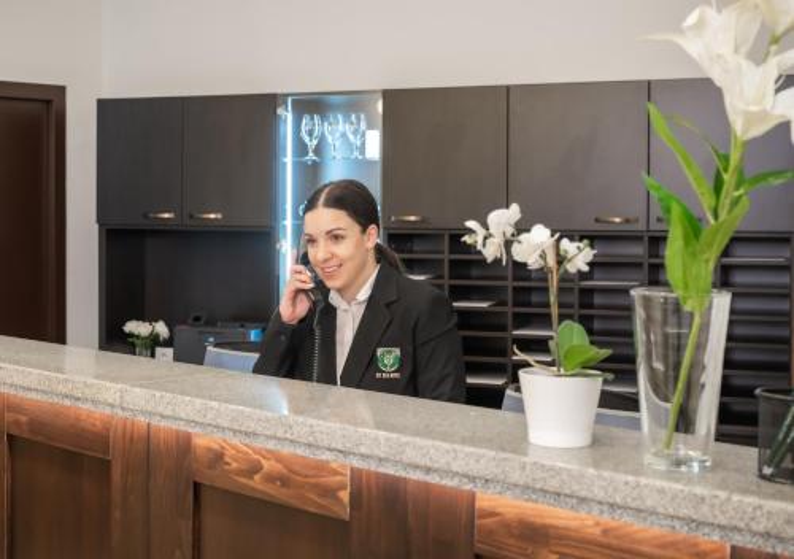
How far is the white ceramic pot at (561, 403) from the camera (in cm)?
132.6
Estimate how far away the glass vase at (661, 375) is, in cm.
121.7
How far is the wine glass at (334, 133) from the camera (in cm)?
554.3
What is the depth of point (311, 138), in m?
5.55
